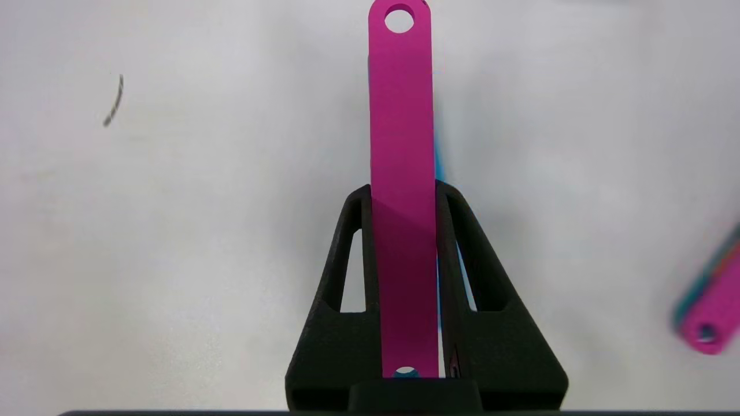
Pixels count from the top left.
Range to the pink strip located at <402, 116>? No need to be exact. Write numbers in words. Twelve centimetres
What is the depth value of the point at <685, 97>? No need to be exact. Write numbers in words. Twenty centimetres
What's the range from the camera to the point at <27, 179>? No need to be exact. Write numbers in words. Nineteen centimetres
How far are the point at <685, 97> and the pink strip located at <402, 116> from each other? No need to be exact. Write numbers in words. Seventeen centimetres
Is the point at <256, 283> less than 30 centimetres from the camera? Return a boolean. True
What's the camera depth reading for the point at <205, 44>? No need to be exact. Write numbers in words. Twenty centimetres
distance from camera to the point at <608, 297>? No need to be exact. Write numbers in words. Eighteen centimetres
